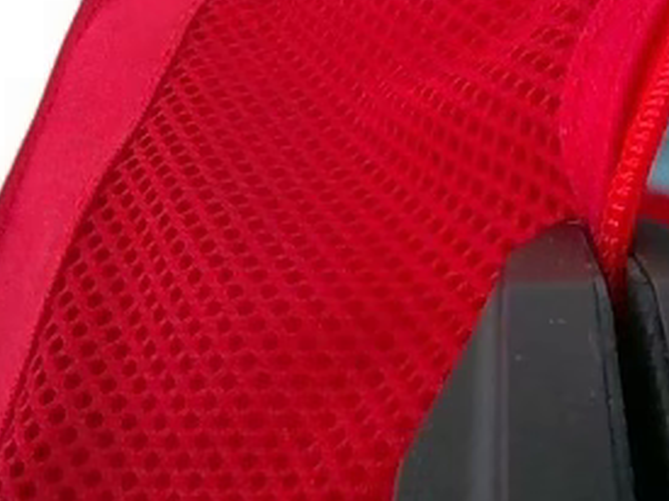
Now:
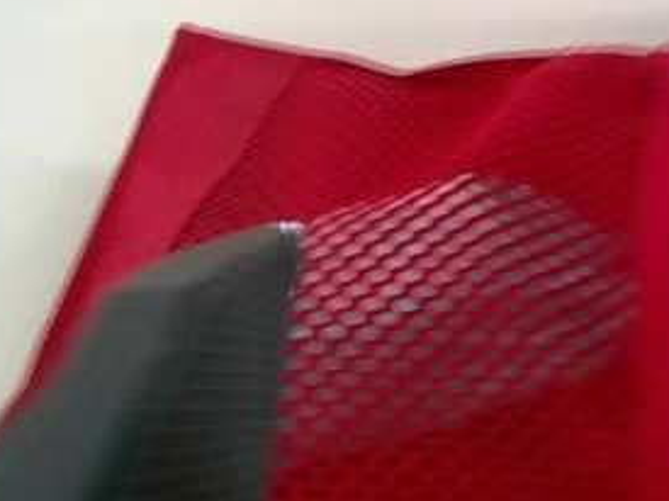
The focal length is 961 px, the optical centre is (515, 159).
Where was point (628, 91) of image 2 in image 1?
moved
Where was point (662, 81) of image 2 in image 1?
moved
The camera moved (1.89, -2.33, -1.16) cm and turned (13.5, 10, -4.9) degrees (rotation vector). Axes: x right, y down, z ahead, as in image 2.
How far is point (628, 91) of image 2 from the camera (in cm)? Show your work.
In image 1: it moved, so can't triangulate
Depth by eye ~ 19.6 cm
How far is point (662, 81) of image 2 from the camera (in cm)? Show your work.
In image 1: it moved, so can't triangulate
Depth by eye ~ 19.9 cm
